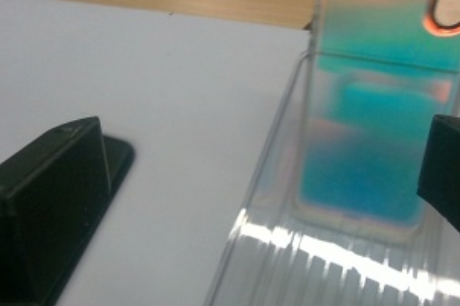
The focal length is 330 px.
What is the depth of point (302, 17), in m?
0.326
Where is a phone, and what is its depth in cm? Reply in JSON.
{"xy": [393, 49], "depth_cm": 15.9}
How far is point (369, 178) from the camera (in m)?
0.183
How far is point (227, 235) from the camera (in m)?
0.211
